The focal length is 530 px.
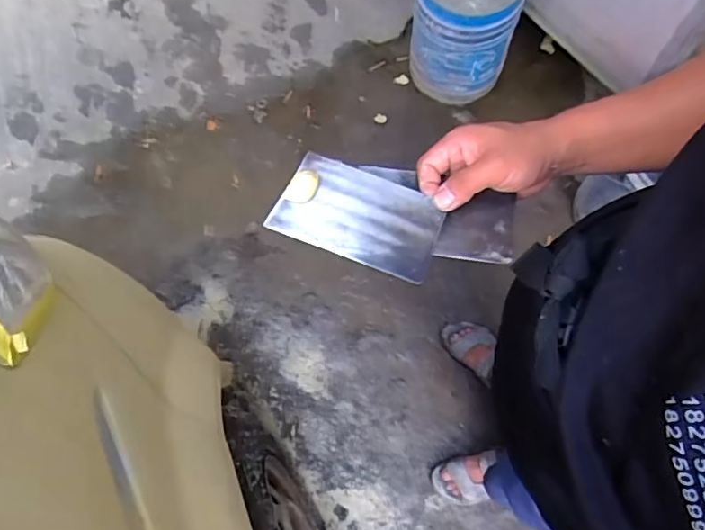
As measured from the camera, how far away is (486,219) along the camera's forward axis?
1.531 feet

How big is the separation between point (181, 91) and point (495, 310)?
1.207 metres

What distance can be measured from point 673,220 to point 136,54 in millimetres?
1845

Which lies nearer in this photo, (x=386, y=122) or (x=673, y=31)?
(x=673, y=31)

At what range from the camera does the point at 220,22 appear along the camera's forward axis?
70.60 inches

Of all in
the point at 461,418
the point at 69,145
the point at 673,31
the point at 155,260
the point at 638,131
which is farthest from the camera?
the point at 69,145

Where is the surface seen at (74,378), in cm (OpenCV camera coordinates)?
(-24.1, 9.8, 45.8)

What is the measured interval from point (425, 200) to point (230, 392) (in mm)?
1066

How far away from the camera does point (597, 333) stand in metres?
0.330

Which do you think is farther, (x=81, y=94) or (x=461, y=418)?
(x=81, y=94)

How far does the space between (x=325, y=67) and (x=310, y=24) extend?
0.585 feet

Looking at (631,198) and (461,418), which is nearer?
(631,198)

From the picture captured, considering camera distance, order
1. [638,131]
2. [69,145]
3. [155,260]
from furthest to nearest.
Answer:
[69,145] > [155,260] > [638,131]

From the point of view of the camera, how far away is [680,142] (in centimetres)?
42.9

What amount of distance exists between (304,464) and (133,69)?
133.8 cm

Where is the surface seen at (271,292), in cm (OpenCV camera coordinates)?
(-22.4, 7.7, 146.9)

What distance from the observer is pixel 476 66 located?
4.876 ft

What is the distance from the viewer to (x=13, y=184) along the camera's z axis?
1.637 metres

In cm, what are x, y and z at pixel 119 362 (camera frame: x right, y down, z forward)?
(-25.6, 10.7, 58.1)

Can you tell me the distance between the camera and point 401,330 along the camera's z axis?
1.407 m

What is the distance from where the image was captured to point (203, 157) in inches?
64.10

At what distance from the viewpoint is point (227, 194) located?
1581 mm

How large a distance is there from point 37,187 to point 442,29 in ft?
4.185
